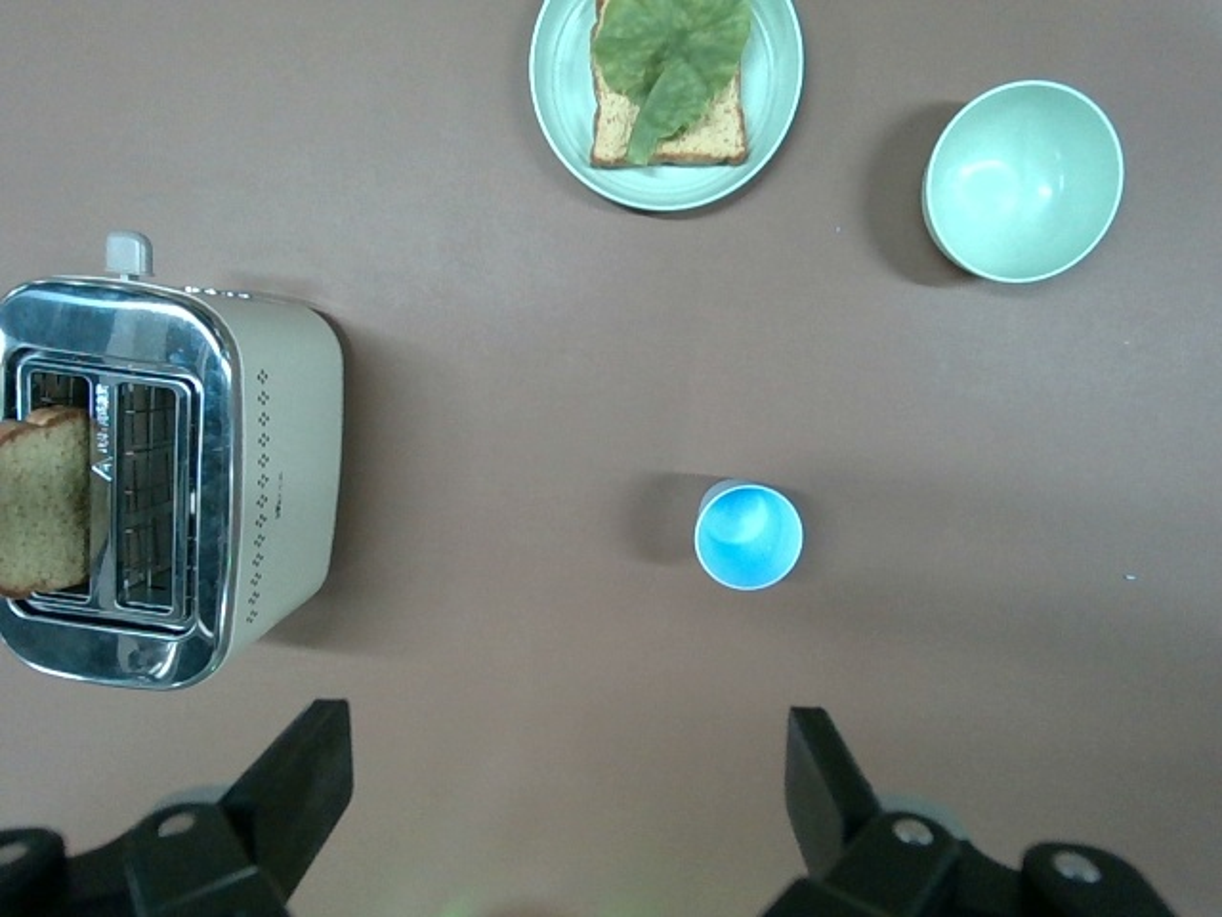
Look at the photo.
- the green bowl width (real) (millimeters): 134
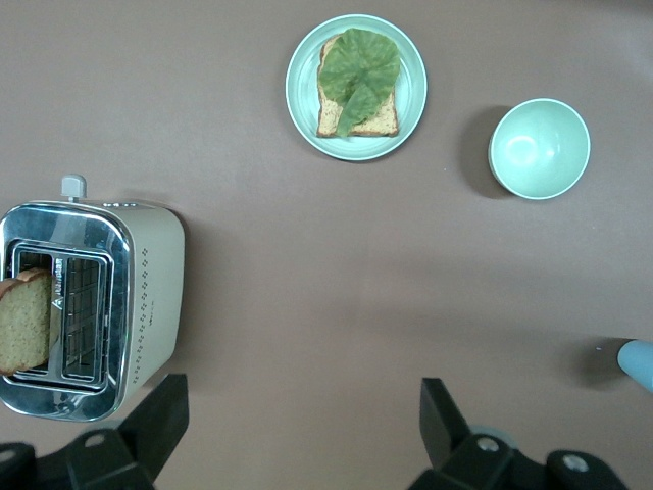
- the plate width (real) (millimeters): 200
